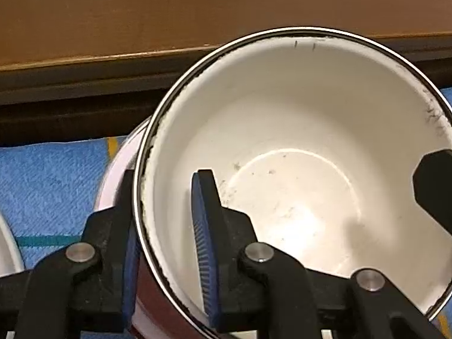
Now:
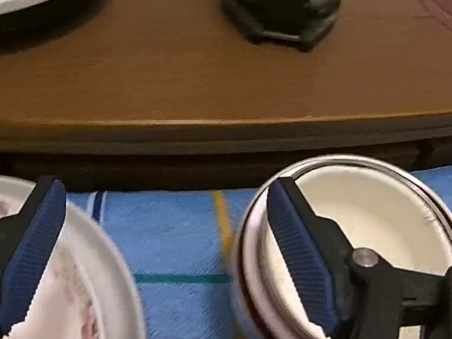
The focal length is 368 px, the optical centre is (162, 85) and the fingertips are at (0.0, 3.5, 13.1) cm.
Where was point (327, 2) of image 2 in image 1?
out of view
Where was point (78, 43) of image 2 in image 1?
out of view
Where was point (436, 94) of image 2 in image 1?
[370, 19]
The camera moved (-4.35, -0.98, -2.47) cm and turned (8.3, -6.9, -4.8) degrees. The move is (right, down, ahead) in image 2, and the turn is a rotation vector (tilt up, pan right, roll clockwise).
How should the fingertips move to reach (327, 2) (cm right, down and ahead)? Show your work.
Same point in image 1: out of view, so can't triangulate
Estimated depth ≈ 26.7 cm
Right of the camera ≈ 13.1 cm
Down from the camera ≈ -6.7 cm
Offset = (right, down, depth) - fingertips = (13.1, -6.7, 26.7) - (0.0, 3.5, 13.1) = (13.1, -10.2, 13.6) cm
Would the fingertips close on that exact spot? no
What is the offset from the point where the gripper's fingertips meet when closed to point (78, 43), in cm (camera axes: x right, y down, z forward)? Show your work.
Same point in image 1: out of view, so can't triangulate
Estimated depth ≈ 28.6 cm
Right of the camera ≈ -6.8 cm
Down from the camera ≈ -3.3 cm
Offset = (right, down, depth) - fingertips = (-6.8, -3.3, 28.6) - (0.0, 3.5, 13.1) = (-6.8, -6.8, 15.5) cm
Would the fingertips close on that exact spot? no
